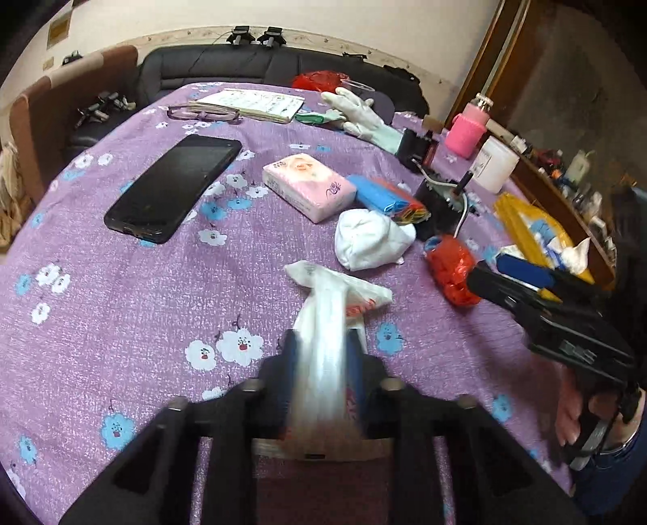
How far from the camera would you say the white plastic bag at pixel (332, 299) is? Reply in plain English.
Maybe 138 mm.
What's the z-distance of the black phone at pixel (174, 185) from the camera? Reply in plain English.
186 mm, roughly.
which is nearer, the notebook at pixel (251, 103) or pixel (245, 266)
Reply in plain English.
Pixel (245, 266) is closest.
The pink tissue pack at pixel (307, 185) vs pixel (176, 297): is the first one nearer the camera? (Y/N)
N
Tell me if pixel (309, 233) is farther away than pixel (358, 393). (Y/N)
Y
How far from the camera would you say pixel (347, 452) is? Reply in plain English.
It's roughly 92 mm from the lens.
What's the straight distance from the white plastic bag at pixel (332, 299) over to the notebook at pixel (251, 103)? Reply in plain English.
That's roughly 446 mm.
